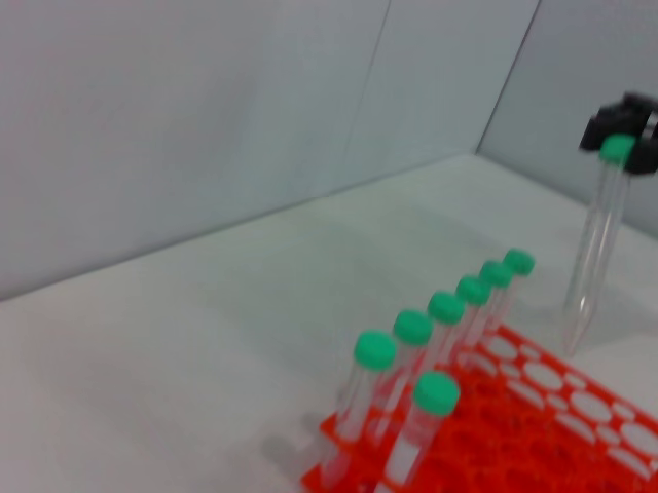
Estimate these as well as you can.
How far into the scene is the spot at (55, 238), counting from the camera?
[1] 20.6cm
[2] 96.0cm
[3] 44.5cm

3

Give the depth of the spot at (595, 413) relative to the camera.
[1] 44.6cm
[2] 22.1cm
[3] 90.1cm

1

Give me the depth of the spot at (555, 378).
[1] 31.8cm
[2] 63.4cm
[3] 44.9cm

3

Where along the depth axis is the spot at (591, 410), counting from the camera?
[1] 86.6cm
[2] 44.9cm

2

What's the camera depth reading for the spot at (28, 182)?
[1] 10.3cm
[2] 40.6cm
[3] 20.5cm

2

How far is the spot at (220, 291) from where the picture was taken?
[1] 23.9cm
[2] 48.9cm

2

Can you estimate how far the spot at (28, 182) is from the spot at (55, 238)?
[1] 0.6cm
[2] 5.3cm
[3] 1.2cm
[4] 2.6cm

2

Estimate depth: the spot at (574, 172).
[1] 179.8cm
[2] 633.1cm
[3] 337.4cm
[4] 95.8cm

4

